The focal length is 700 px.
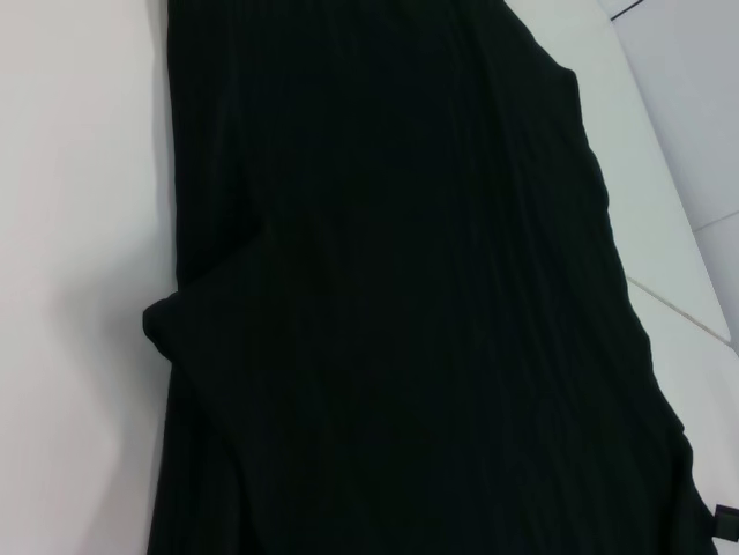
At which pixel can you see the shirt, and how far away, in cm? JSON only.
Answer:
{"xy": [403, 289], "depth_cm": 36.1}

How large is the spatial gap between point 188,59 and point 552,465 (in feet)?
0.950

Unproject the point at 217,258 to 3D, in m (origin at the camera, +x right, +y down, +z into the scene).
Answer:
(-0.055, -0.009, 0.269)

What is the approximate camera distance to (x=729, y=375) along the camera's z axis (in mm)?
815

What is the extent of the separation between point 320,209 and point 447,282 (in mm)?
100

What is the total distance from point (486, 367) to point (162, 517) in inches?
8.78

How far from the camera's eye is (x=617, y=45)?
42.11 inches

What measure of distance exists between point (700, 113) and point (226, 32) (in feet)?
2.855

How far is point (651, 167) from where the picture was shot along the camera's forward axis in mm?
922

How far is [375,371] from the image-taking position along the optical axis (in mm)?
315

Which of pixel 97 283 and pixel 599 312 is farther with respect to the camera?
pixel 599 312

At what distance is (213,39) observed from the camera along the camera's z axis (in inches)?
12.65

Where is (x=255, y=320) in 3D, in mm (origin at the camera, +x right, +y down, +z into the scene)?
(-40, 15, 266)

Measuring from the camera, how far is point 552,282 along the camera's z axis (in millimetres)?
510

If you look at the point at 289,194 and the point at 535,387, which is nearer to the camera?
the point at 289,194

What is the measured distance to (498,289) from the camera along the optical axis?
44.2 centimetres

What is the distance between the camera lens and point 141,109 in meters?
0.279

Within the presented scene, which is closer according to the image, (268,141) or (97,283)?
(97,283)
